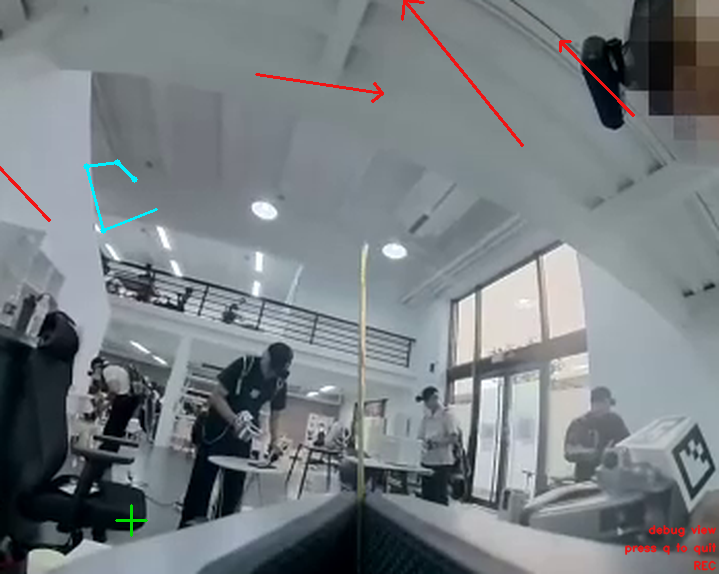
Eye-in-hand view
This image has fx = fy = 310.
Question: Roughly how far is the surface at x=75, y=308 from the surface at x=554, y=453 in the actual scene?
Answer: 6.44 metres.

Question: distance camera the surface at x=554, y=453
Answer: 3.57 metres.

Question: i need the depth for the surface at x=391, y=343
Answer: 7.30 metres.

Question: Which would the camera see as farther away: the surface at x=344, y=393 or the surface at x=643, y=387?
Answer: The surface at x=344, y=393.

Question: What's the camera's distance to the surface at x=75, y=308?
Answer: 2.83 metres.

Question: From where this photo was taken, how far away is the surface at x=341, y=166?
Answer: 5.75 metres.

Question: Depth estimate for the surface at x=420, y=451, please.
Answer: 2.62 metres.

